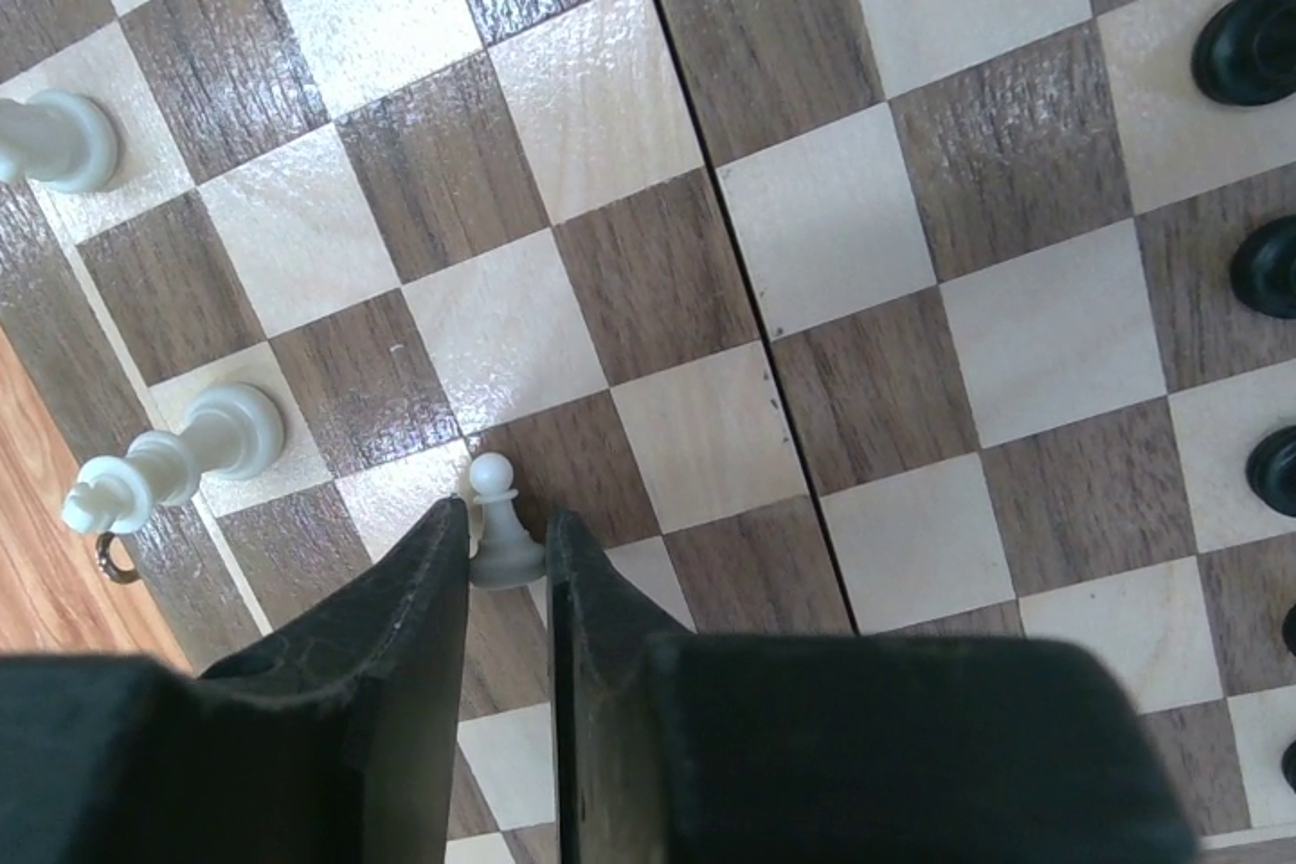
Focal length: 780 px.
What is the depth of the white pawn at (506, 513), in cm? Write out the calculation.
Actual span ≈ 2.4 cm
Edge pixels: (505, 457), (508, 587)
Span in pixels = √((508 - 505)² + (587 - 457)²) = 130 px
Distance = focal length × actual span / span in pixels = 780 × 2.4 / 130 = 14.4 cm
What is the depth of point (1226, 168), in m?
0.116
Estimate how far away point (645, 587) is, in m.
0.153
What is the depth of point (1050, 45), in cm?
11.5
